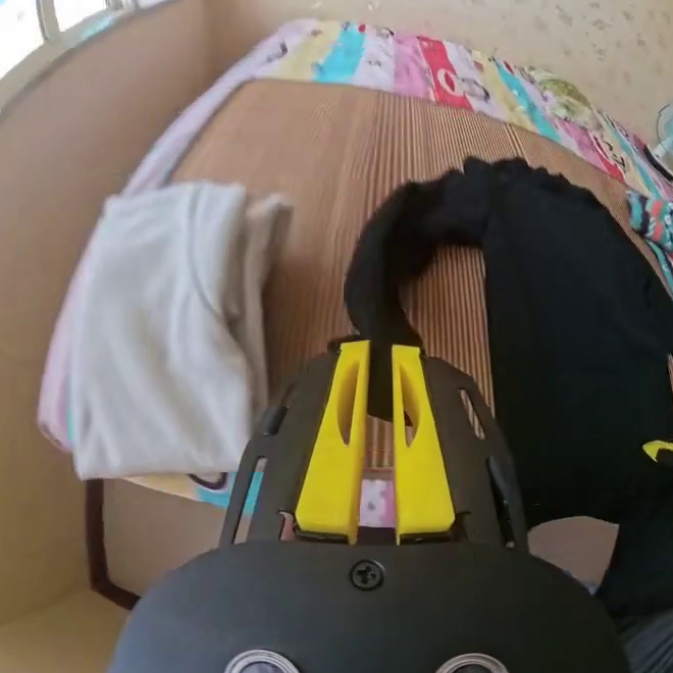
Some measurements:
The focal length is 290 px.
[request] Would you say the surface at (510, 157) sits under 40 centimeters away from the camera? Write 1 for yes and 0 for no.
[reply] 0
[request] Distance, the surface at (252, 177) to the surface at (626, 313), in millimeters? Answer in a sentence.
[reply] The surface at (626, 313) lies at a distance from the surface at (252, 177) of about 869 millimeters.
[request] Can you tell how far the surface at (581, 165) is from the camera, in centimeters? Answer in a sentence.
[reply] Looking through the camera, the surface at (581, 165) is about 67 centimeters away.
